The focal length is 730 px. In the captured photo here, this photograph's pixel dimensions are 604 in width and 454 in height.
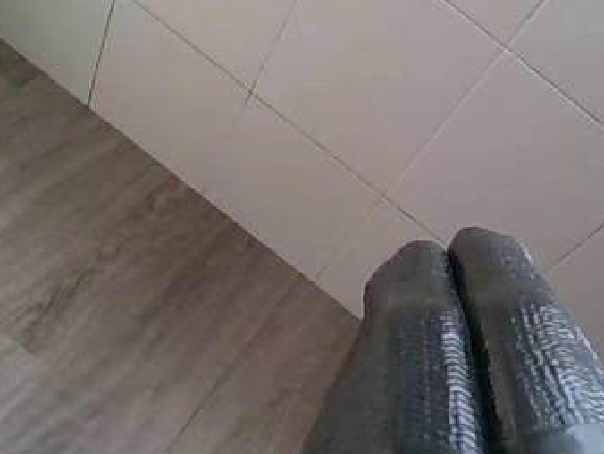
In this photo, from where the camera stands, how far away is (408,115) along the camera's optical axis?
0.753 meters

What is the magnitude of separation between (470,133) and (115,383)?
0.462 meters

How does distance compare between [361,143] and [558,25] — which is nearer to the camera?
[558,25]

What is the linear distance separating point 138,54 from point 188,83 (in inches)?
2.88

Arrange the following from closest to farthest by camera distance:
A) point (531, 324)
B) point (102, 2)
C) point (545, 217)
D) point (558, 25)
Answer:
point (531, 324)
point (558, 25)
point (545, 217)
point (102, 2)

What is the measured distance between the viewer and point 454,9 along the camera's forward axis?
66.1 centimetres

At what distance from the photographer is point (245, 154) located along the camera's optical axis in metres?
0.904

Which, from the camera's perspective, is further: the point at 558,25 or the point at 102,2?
the point at 102,2

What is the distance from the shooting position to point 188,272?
0.919 meters

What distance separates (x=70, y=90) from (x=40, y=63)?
52 millimetres

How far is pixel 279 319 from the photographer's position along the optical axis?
93.2 cm

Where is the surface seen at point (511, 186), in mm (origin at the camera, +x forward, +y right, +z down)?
(737, 219, -42)

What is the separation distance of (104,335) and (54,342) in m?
0.052

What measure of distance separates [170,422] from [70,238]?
248 millimetres

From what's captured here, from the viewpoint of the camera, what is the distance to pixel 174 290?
0.898 m

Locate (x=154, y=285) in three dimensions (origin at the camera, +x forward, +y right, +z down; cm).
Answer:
(89.2, -17.3, 6.8)

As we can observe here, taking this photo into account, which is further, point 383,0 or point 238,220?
point 238,220

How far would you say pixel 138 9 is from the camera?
0.861 m

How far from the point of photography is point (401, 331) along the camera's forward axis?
0.225 feet

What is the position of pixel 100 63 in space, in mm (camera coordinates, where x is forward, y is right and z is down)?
(938, -249, -205)

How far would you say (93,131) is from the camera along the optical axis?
982 mm

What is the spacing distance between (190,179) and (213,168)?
4.9 centimetres

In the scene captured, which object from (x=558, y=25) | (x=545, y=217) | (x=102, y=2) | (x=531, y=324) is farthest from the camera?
(x=102, y=2)
